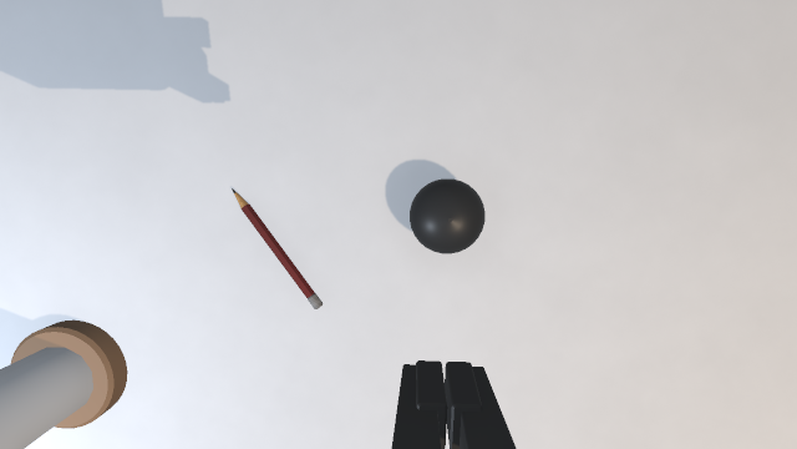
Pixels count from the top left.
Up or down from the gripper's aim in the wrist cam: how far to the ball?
Up by 0.2 centimeters

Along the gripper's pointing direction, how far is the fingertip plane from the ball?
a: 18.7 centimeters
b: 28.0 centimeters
a

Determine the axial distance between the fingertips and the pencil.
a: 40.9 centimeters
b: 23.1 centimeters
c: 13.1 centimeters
b

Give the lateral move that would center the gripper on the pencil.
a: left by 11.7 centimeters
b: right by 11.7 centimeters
a

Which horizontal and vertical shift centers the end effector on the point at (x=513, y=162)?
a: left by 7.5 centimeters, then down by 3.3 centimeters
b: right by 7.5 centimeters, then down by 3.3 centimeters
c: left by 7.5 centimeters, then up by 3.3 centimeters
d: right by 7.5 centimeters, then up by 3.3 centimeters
d

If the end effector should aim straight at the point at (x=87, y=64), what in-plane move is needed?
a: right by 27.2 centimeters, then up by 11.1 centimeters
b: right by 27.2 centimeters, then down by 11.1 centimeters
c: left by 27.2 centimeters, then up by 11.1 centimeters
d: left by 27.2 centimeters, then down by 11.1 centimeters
c

